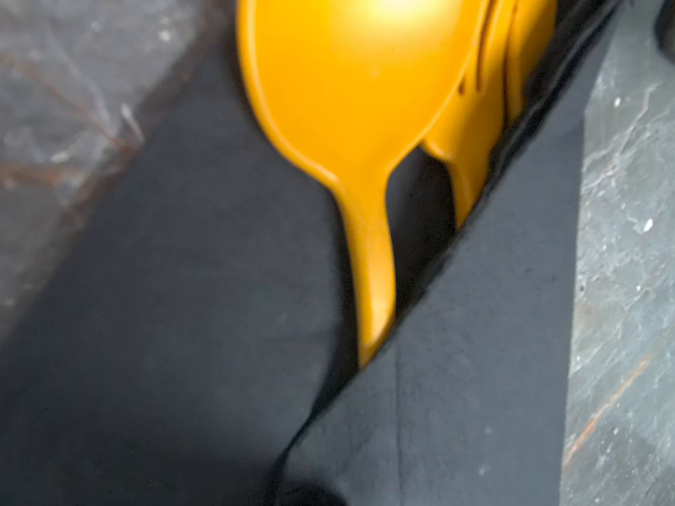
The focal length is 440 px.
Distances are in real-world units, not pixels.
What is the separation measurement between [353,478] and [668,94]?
0.449 ft

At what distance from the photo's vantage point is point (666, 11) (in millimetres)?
84

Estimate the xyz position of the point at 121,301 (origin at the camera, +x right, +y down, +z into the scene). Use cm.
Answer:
(-3.2, 0.7, 6.2)

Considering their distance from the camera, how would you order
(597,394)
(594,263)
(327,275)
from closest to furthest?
1. (327,275)
2. (594,263)
3. (597,394)

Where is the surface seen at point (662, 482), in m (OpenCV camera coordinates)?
(0.162, 0.109, 0.220)

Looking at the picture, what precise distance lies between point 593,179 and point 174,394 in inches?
4.65

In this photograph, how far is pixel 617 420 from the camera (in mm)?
172

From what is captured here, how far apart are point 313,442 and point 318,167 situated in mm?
49

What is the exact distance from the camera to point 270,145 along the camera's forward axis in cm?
6.9

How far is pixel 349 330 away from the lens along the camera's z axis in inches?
3.32

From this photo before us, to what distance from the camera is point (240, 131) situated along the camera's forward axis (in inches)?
2.61

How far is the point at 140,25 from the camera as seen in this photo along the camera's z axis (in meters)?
0.059

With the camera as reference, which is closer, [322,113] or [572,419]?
[322,113]

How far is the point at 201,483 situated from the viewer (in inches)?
2.92

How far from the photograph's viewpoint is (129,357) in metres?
0.064

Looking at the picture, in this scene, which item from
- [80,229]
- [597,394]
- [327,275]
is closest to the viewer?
[80,229]

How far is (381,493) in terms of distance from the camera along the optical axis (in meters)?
0.094

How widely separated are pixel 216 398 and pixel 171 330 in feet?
0.047

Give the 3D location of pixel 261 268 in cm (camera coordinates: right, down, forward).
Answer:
(-1.3, 0.3, 7.2)

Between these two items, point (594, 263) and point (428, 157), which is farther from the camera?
point (594, 263)

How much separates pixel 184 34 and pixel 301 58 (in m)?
0.016

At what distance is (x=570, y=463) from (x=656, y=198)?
0.296ft

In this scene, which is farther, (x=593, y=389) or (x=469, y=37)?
(x=593, y=389)
